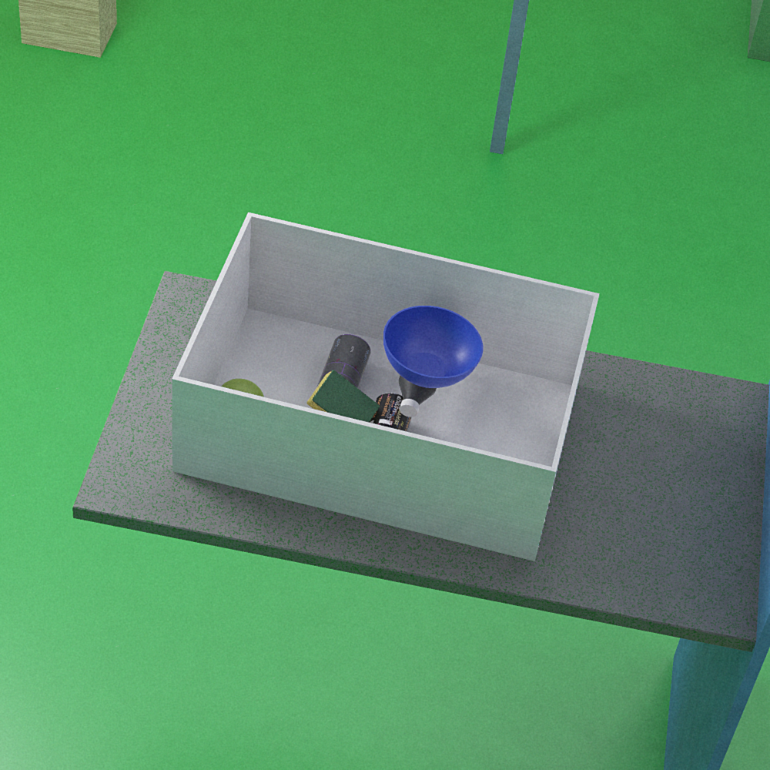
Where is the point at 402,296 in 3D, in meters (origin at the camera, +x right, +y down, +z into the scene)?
(0.029, -0.151, 3.118)

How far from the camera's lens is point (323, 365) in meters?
3.153

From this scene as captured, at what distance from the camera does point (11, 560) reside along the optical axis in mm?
3871

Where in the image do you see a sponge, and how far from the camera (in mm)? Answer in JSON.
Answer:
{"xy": [342, 399], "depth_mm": 2978}

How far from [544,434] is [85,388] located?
58.36 inches

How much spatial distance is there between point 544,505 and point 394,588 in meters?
1.148

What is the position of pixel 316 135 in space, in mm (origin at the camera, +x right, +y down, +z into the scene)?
(-183, -663, 4896)

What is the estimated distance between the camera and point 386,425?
2983 mm

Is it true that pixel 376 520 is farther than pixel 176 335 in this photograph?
No

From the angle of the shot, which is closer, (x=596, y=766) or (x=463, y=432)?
(x=463, y=432)

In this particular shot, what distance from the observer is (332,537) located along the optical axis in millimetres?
2906

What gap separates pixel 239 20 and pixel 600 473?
101.91 inches

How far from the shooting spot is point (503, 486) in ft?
9.179

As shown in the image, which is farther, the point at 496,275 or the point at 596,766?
the point at 596,766

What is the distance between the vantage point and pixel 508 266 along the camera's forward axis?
4614mm

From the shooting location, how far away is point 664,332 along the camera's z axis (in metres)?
4.500

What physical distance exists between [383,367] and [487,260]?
1510 mm

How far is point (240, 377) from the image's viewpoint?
3117mm
